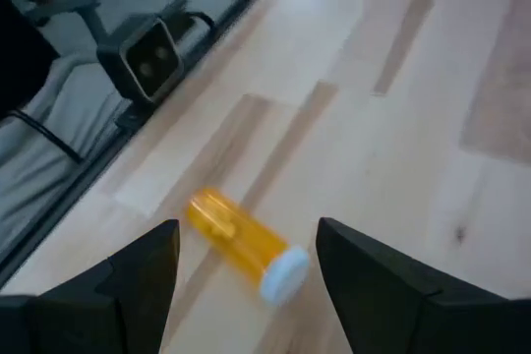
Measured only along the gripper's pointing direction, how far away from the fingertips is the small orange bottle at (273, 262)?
15 mm.
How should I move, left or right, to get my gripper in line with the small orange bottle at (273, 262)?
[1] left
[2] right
2
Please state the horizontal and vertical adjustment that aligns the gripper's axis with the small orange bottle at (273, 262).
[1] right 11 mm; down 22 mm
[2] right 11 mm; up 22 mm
1
